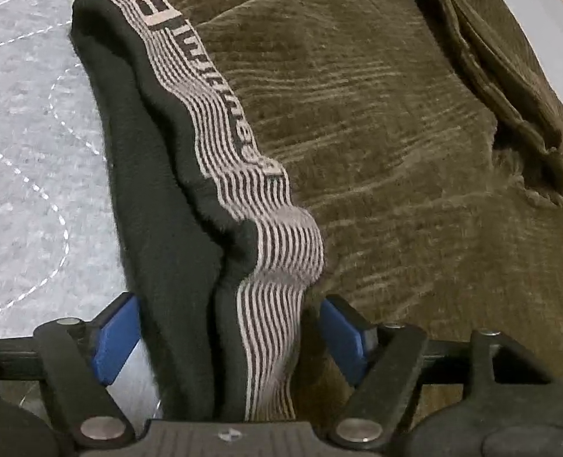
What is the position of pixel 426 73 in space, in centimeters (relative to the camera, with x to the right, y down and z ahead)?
(11.4, -11.6, 30.7)

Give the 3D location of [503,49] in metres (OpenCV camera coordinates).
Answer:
(0.214, -0.163, 0.348)

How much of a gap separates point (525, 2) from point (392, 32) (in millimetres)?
573

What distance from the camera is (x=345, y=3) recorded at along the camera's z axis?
29.2cm

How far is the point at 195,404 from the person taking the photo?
14.0 cm

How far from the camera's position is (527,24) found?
57.4 cm

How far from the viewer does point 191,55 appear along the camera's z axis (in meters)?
0.19

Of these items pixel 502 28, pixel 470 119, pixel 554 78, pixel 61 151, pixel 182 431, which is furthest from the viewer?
pixel 554 78

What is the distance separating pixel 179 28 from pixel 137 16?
0.072 feet

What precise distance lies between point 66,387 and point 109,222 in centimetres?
10.5

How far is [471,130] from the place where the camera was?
0.953ft

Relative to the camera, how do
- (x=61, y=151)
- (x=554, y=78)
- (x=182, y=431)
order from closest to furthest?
(x=182, y=431), (x=61, y=151), (x=554, y=78)

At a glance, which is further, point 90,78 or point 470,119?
point 470,119

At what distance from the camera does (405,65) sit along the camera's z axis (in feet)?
0.96

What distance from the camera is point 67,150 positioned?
165mm

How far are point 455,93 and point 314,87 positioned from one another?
0.15m

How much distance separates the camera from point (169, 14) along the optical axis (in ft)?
0.61

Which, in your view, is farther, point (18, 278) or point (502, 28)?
point (502, 28)

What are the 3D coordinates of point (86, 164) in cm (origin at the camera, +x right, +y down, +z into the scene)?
(-8.1, -2.6, 16.8)

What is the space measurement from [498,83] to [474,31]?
5.3 centimetres

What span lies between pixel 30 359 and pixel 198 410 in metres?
0.07

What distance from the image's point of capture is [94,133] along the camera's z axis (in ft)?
0.57

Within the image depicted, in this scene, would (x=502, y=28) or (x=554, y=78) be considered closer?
(x=502, y=28)
